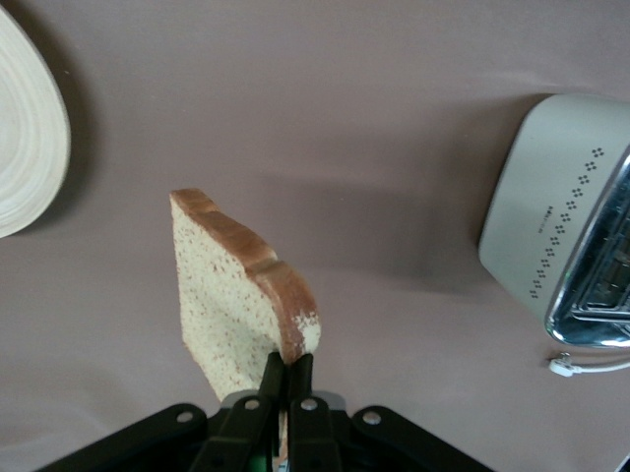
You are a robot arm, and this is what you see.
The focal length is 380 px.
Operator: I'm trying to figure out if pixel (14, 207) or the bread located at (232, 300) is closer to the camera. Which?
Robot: bread located at (232, 300)
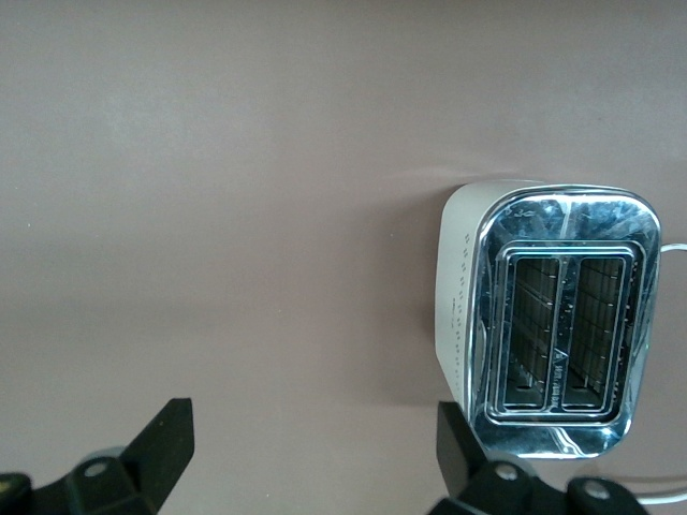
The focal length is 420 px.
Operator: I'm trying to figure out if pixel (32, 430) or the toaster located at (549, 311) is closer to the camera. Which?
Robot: toaster located at (549, 311)
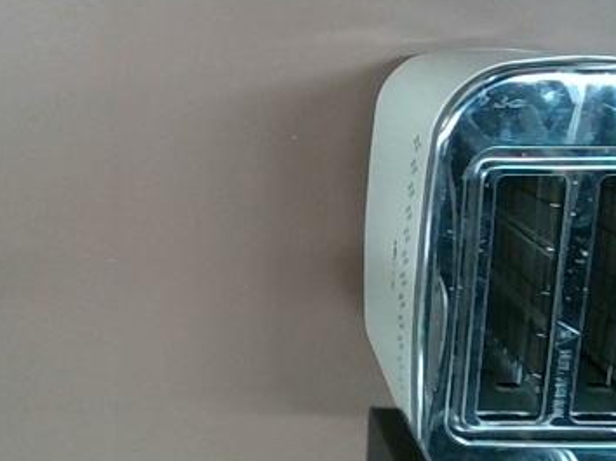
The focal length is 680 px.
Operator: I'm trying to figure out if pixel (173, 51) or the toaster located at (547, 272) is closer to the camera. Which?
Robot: toaster located at (547, 272)
